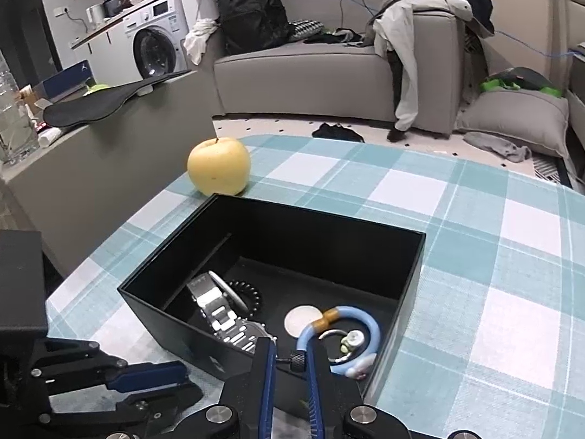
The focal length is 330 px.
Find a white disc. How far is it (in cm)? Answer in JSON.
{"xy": [301, 315], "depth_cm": 25.3}
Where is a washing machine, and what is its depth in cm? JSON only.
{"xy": [156, 29], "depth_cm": 161.2}
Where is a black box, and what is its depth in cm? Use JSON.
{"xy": [301, 256], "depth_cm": 27.2}
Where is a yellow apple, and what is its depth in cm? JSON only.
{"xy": [220, 163], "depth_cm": 35.5}
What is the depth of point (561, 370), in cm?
17.7
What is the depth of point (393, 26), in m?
0.91
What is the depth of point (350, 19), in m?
1.40
